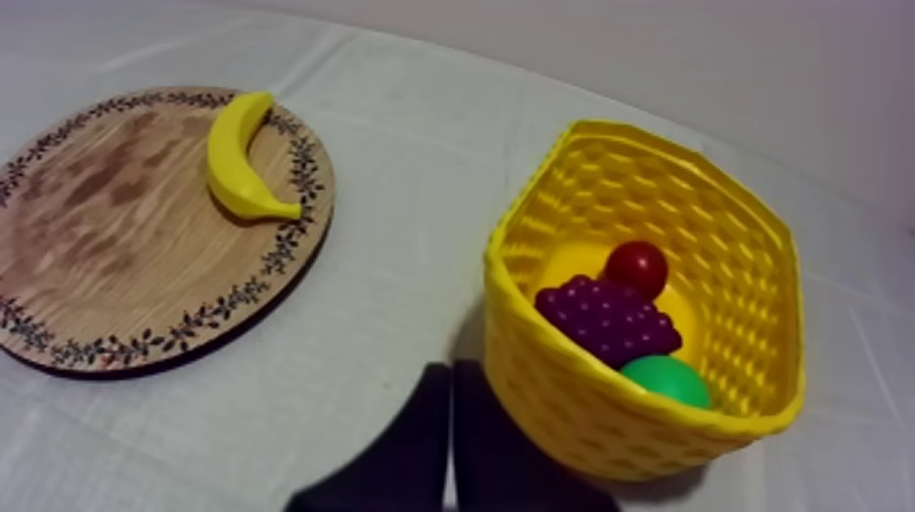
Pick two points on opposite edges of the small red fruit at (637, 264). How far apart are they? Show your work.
Physical size: about 4.4 cm
Opposite edges: (611, 252), (666, 279)
Size in pixels = sqrt((666 - 611)^2 + (279 - 252)^2) = 61 px
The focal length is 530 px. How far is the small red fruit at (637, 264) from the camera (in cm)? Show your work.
Distance from the camera = focal length * physical size / size in pixels = 530 * 4.4 / 61 = 38.2 cm
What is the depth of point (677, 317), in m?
0.38
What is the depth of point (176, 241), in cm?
31.7
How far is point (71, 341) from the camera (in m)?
0.24
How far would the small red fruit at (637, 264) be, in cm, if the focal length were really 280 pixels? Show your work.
Distance from the camera = focal length * physical size / size in pixels = 280 * 4.4 / 61 = 20.2 cm
